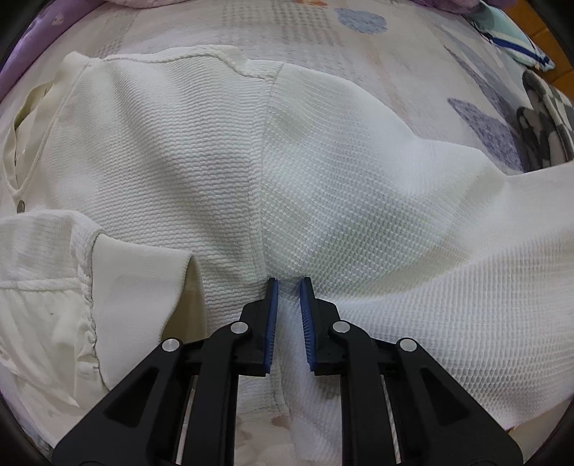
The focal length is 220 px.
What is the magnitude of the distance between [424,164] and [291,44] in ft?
0.422

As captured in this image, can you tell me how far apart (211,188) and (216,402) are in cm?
8.6

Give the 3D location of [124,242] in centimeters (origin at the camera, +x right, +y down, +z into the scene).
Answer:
(-8.3, 0.6, 8.9)

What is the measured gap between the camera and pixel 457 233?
100 millimetres

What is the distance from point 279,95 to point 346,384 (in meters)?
0.134

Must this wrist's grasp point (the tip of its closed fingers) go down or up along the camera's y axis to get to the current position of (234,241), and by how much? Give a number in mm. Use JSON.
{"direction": "up", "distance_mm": 29}

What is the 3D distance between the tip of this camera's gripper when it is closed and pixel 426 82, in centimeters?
20.8

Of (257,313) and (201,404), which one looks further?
(257,313)

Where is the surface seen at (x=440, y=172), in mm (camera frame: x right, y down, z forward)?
(92, -35, 106)

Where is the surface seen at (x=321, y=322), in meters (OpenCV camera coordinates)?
(0.013, 0.036, 0.079)

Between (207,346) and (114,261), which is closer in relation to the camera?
(207,346)

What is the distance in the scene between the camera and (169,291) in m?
0.085

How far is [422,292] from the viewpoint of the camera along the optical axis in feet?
0.313

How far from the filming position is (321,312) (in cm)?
8.5

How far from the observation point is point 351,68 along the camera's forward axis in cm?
12.4

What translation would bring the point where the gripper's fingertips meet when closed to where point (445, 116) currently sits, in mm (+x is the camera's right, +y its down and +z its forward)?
(133, -131, 1)

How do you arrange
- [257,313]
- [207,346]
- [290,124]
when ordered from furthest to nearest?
[290,124] > [257,313] > [207,346]

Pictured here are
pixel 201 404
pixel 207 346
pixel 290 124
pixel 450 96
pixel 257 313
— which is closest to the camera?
pixel 201 404

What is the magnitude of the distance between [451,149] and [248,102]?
0.452ft

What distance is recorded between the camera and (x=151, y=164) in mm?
93

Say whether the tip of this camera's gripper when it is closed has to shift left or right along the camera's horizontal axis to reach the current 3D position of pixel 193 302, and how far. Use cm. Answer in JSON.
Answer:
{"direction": "left", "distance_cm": 4.6}

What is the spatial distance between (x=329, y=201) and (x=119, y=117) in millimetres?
136

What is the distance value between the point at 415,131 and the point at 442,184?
0.157ft

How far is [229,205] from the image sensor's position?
0.098 metres

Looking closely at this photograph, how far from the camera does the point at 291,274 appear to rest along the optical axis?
10.2 cm

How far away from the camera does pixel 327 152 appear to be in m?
0.105

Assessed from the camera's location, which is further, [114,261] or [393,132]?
[393,132]
